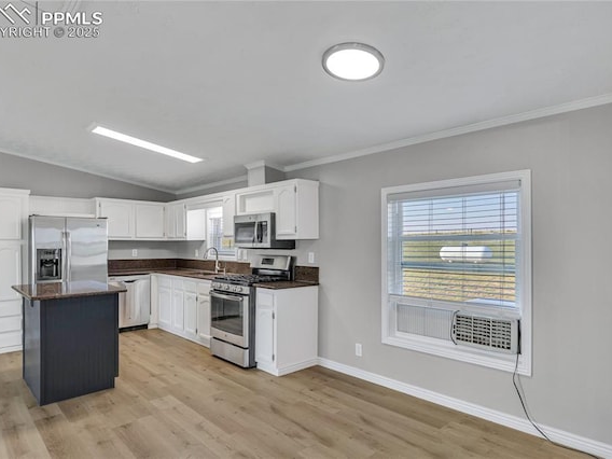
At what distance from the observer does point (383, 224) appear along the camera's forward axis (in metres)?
3.72

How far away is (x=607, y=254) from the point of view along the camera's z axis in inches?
96.9

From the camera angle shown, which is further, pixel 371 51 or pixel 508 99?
pixel 508 99

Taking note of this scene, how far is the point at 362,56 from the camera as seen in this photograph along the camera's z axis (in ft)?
7.36

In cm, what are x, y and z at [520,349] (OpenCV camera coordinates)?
(157, 88, 279)

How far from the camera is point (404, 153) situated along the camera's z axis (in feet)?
11.8

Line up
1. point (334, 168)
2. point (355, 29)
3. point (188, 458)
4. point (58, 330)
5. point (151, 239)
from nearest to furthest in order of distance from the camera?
1. point (355, 29)
2. point (188, 458)
3. point (58, 330)
4. point (334, 168)
5. point (151, 239)

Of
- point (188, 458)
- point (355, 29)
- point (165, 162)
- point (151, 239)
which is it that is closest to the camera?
point (355, 29)

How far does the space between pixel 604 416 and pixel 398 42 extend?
2660 mm

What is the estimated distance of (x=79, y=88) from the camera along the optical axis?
3.17 m

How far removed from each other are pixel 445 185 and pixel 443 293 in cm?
92

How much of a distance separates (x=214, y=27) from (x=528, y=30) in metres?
1.63

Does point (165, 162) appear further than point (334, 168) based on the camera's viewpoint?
Yes

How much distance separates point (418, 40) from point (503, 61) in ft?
1.77

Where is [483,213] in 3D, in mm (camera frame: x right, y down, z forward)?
(1416, -125, 3060)

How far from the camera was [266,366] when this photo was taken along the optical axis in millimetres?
4086

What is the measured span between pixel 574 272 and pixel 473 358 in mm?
999

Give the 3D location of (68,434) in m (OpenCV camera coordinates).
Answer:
(-1.69, 1.46, 2.78)

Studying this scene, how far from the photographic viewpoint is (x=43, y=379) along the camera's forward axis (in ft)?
10.8

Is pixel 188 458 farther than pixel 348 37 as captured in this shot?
Yes

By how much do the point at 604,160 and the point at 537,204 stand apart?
1.56 feet

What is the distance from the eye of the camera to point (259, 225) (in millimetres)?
4635

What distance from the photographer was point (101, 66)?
2742 millimetres
